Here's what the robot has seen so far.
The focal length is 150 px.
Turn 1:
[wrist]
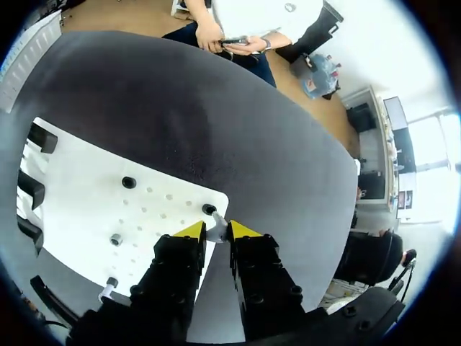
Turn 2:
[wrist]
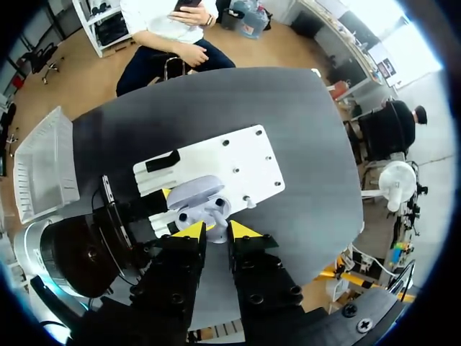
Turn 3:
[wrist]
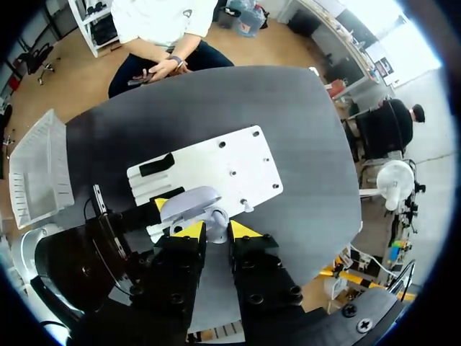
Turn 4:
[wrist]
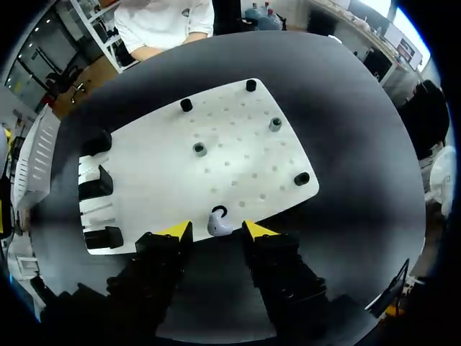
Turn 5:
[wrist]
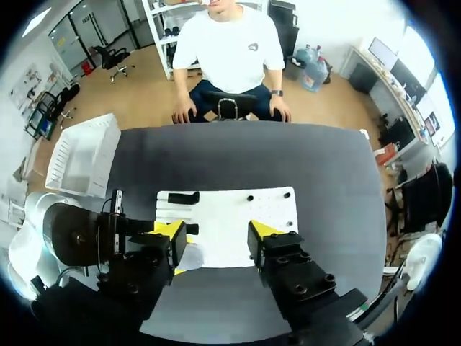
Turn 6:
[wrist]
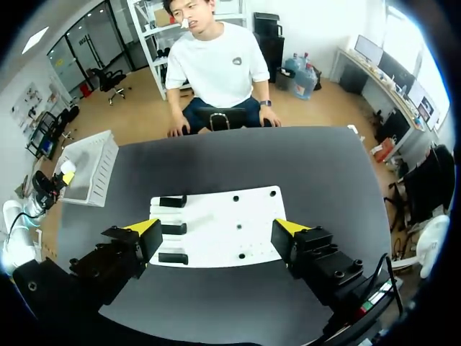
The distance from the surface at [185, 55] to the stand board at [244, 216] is 28 in.
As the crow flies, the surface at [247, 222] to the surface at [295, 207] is 4 in.
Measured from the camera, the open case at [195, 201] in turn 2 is 5 in away.
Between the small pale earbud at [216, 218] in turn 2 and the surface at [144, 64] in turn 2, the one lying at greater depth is the surface at [144, 64] in turn 2.
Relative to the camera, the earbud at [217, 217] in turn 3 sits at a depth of 4 in.
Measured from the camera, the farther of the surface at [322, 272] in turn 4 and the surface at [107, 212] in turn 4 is the surface at [107, 212] in turn 4.
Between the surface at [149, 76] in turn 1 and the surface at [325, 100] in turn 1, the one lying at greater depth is the surface at [325, 100] in turn 1.
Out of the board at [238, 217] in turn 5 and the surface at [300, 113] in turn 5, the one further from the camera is the surface at [300, 113] in turn 5.
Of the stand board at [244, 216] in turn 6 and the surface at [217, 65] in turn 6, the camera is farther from the surface at [217, 65] in turn 6.
